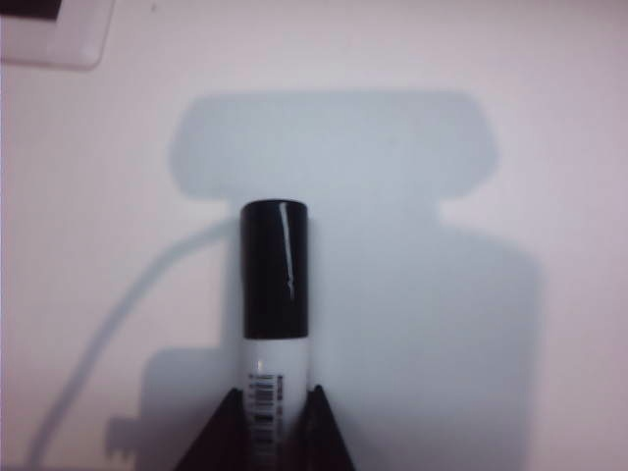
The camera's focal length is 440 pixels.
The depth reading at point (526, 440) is 105 mm.
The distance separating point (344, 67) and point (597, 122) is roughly 66 mm.
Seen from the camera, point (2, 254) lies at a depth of 121 mm.
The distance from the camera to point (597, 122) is 113 mm.
